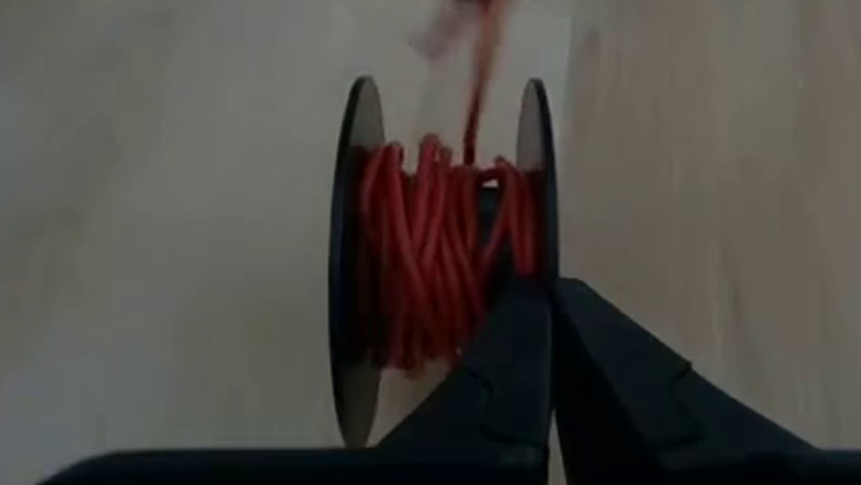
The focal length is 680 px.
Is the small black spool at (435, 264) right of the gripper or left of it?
Left.

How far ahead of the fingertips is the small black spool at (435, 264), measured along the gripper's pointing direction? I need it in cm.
0.6 cm.

